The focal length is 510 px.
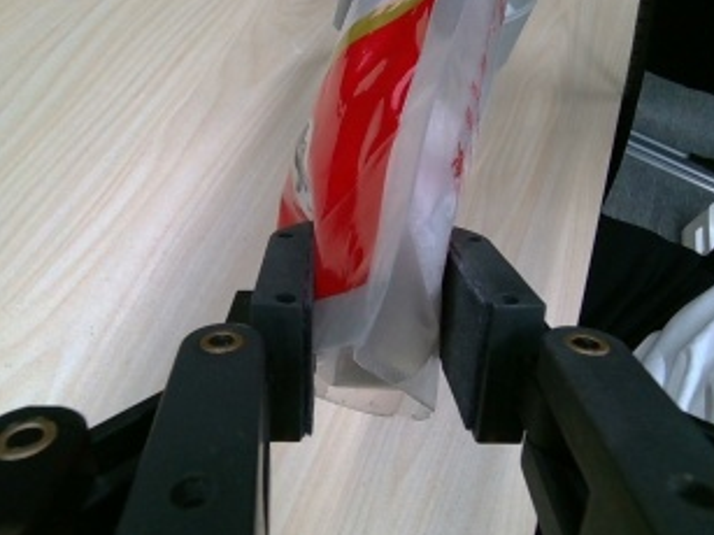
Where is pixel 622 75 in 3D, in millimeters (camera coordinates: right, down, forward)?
(210, -152, 404)

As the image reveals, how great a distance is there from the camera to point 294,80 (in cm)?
34.1

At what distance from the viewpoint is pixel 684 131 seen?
1.372 metres

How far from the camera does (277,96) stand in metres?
0.331

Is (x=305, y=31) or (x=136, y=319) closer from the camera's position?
(x=136, y=319)

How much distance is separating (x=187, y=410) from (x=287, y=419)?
2.8 centimetres

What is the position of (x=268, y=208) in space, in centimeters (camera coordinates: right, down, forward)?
(-5.1, -3.4, 29.0)

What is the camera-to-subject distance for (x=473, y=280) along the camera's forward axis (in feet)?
0.299

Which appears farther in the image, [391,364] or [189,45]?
[189,45]

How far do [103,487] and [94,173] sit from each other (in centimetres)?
26.0

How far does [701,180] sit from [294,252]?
1.493 metres

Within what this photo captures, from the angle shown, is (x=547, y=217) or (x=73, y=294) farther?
(x=547, y=217)

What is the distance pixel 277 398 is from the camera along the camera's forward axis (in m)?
0.086

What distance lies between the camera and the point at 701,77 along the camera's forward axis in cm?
129.0

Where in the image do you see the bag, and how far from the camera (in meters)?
(373, 163), 0.103 meters

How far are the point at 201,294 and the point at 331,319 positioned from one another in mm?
177

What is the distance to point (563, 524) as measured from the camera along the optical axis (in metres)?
0.069

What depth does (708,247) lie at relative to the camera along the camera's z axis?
3.515ft
